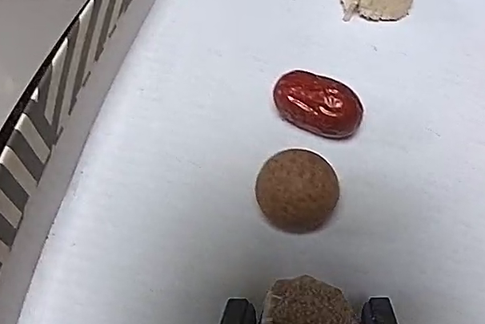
**Question:** Pushing the red date rightward: does that bring it nearer the image centre?
Options: no | yes
**Answer:** no

**Question:** Scanning the photo bottom row first and moving up, which gets encountered earlier, the brown round fruit near (297, 186) or the red date?
Options: the brown round fruit | the red date
**Answer:** the brown round fruit

**Question:** In top-left-origin pixel coordinates, is the y of the brown round fruit near (297, 186) minus the y of the red date positive or negative?
Options: negative | positive
**Answer:** positive

**Question:** After a vertical flip of this frame, where would the red date appear: right or left?
Options: left | right
**Answer:** right

